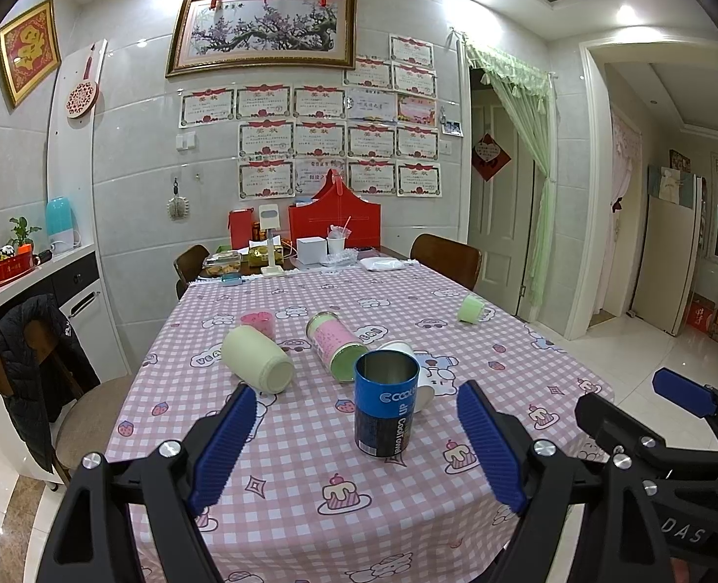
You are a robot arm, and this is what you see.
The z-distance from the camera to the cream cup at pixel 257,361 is 39.3 cm.
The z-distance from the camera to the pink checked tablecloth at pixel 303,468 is 29.0 cm.
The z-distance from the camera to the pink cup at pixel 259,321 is 49.7 cm.
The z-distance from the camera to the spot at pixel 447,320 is 66.2 cm.
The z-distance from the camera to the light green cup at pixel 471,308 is 62.3 cm.
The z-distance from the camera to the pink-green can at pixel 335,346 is 43.4 cm.
